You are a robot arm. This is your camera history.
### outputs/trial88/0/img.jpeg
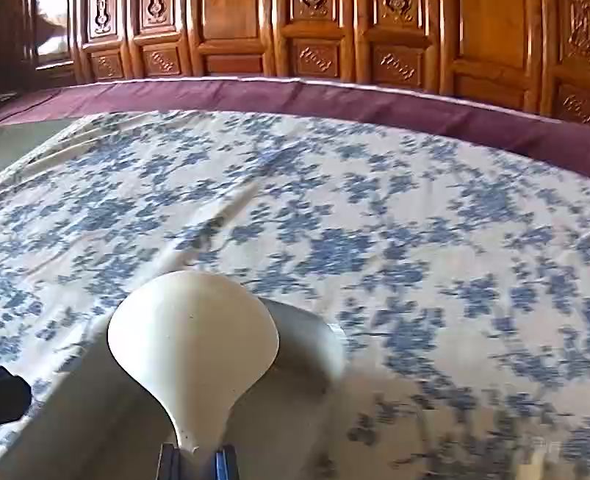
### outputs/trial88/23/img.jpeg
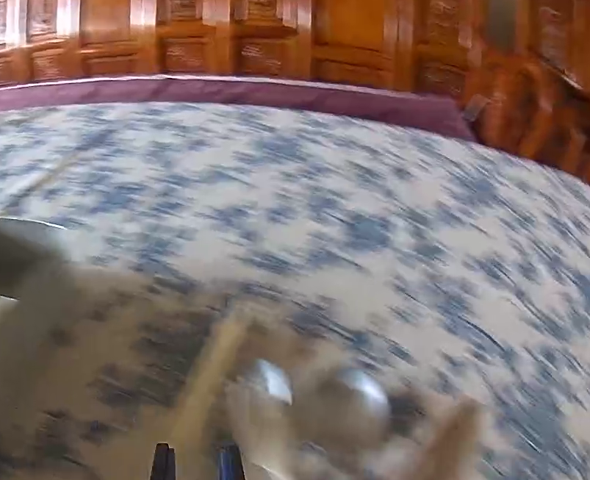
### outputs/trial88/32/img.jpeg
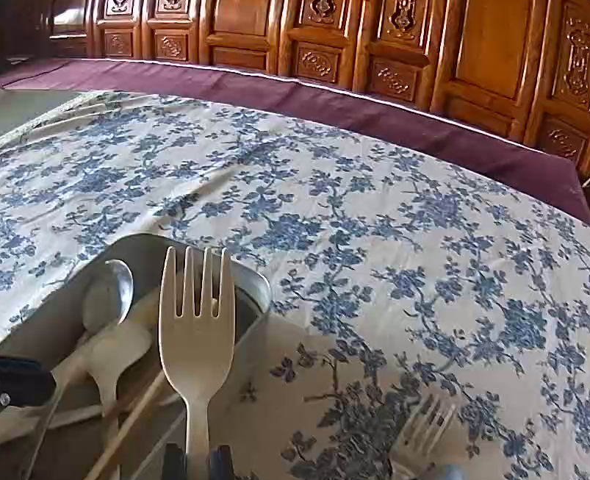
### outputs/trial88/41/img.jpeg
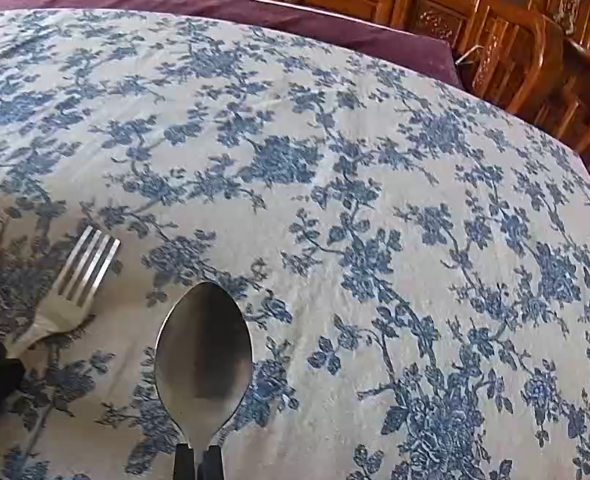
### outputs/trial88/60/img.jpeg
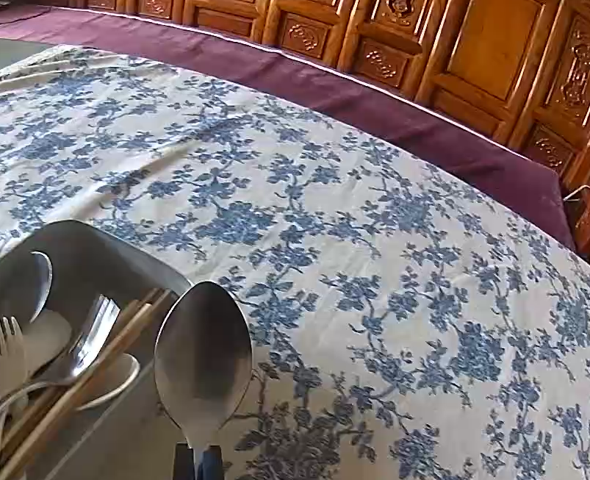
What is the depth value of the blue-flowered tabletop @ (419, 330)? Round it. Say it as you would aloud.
thirty-five centimetres
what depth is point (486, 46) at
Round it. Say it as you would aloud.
one hundred two centimetres
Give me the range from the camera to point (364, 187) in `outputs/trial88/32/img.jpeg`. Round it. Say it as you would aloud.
fifty-one centimetres
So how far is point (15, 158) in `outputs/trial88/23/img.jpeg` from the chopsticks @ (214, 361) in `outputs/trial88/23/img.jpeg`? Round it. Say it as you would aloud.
forty-four centimetres
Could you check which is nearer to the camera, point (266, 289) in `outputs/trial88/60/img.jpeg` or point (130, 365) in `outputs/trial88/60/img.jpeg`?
point (130, 365) in `outputs/trial88/60/img.jpeg`
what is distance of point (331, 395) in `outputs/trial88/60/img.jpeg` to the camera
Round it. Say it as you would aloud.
twenty-eight centimetres
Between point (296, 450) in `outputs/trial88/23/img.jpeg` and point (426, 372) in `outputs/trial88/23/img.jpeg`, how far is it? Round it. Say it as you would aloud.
ten centimetres
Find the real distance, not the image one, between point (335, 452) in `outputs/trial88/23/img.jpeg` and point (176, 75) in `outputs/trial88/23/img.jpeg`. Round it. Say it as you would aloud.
one hundred twenty-one centimetres
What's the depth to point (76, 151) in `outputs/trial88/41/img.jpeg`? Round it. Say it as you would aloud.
twenty-nine centimetres
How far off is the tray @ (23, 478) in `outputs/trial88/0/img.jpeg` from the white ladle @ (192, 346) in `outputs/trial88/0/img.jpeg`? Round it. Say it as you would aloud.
twelve centimetres
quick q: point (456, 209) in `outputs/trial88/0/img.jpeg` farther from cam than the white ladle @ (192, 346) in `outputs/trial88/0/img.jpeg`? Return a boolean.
true
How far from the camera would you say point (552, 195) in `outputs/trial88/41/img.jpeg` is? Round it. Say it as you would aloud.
forty-one centimetres
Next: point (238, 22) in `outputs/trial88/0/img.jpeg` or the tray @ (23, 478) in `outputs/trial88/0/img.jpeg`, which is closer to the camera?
the tray @ (23, 478) in `outputs/trial88/0/img.jpeg`
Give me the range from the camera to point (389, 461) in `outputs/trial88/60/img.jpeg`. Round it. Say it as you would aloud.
twenty-six centimetres
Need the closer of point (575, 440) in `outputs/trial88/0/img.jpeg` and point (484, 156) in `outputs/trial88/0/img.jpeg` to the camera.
point (575, 440) in `outputs/trial88/0/img.jpeg`
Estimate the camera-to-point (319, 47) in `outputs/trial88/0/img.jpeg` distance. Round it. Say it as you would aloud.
one hundred sixteen centimetres
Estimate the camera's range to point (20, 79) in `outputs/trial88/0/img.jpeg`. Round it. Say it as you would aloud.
one hundred fifty centimetres
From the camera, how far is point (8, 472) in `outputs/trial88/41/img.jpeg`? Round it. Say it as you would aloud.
fourteen centimetres
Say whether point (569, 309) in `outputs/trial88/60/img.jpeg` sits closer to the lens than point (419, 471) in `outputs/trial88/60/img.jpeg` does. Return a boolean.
false
